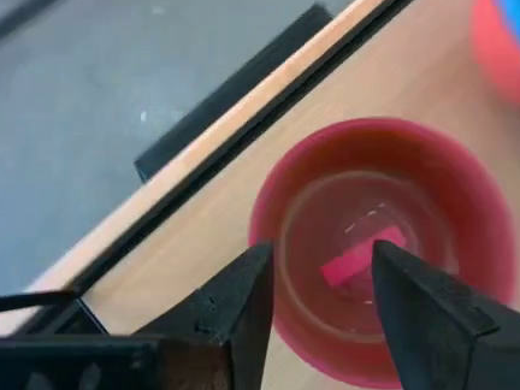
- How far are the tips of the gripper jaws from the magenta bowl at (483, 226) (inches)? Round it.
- My estimate: 4 in.
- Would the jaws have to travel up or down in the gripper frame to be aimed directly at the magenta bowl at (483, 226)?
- It's down in the gripper's frame.
